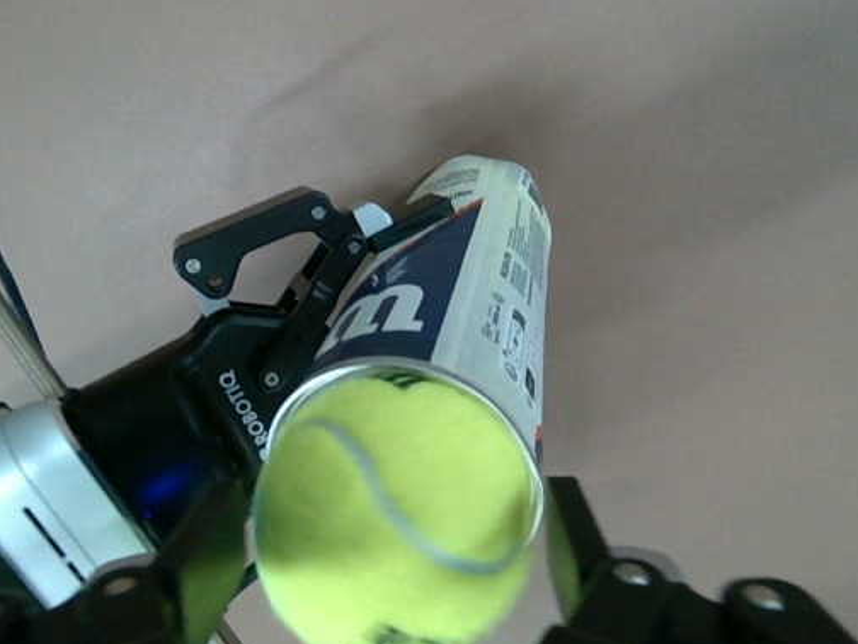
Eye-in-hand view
**Question:** Teleop check — nudging the hand 0.01 metres forward, would it still be short of the can?
1: Yes
2: No
**Answer:** 1: Yes

**Question:** How far from the tips of my gripper is the yellow-green tennis ball?
**Answer:** 0.02 metres.

**Question:** Checking alignment with the can: does the arm go left or right?
1: right
2: left
**Answer:** 1: right

**Question:** If I want the jaws centered on the can vertically in the wrist view, how far up or down do I go?
1: up by 0.04 metres
2: down by 0.04 metres
**Answer:** 1: up by 0.04 metres

